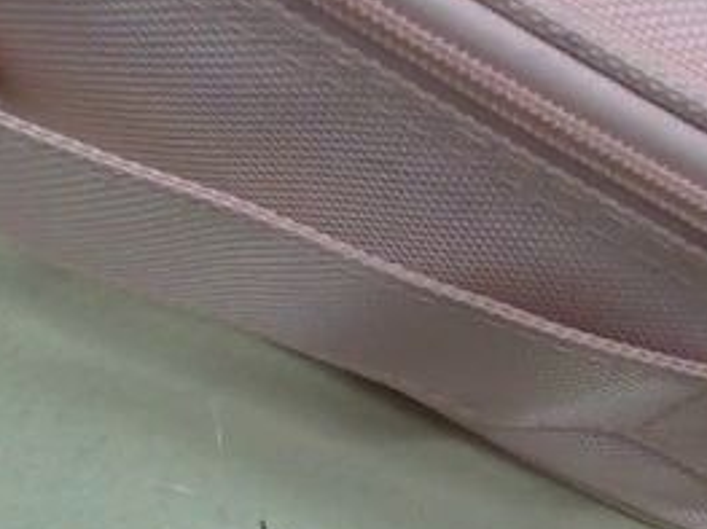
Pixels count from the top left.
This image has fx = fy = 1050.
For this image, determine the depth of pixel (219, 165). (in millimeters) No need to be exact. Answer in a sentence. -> The estimated depth of pixel (219, 165) from the camera is 151 mm.
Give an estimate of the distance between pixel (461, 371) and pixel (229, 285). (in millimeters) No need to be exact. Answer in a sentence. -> The 3D distance between pixel (461, 371) and pixel (229, 285) comes to 38 mm.
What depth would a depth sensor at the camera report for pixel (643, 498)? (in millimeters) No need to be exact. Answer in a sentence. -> From the viewpoint of this photo, pixel (643, 498) is 190 mm away.
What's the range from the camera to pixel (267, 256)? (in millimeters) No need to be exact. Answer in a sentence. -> Pixel (267, 256) is at a depth of 153 mm.
